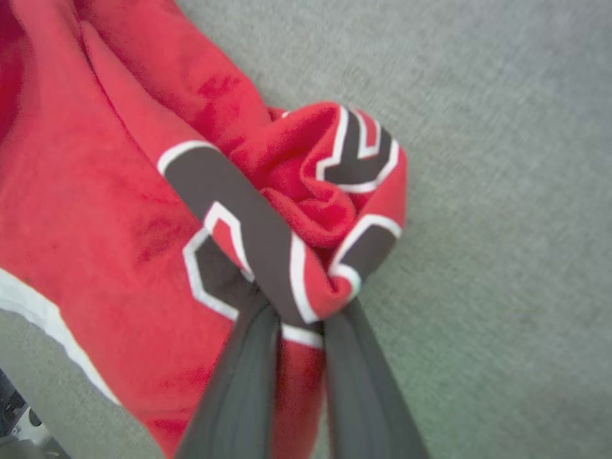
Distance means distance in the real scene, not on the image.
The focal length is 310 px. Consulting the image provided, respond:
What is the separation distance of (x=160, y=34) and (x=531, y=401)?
19.8cm

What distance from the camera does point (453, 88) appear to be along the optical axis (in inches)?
4.86

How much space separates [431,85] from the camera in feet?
0.41

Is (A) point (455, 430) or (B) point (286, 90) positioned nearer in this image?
(A) point (455, 430)

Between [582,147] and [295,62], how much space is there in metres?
0.12

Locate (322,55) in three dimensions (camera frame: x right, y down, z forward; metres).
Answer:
(0.007, -0.074, 0.132)

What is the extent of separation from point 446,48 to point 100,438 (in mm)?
232

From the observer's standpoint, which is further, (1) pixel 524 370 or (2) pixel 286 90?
(2) pixel 286 90

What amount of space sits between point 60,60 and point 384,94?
0.401 feet

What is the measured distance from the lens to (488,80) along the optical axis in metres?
0.12

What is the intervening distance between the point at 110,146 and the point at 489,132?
5.49 inches

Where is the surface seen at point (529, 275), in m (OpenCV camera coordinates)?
(0.080, 0.017, 0.113)

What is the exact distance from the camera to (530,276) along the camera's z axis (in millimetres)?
113

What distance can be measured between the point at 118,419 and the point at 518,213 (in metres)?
0.19

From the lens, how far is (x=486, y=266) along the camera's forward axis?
115 millimetres

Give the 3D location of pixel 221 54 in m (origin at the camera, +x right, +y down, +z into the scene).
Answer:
(-0.035, -0.072, 0.124)

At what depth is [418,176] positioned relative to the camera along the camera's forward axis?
12.1cm

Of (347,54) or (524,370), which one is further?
(347,54)

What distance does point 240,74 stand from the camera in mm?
122

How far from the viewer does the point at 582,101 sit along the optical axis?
11.8 cm

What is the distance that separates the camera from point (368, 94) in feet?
0.42
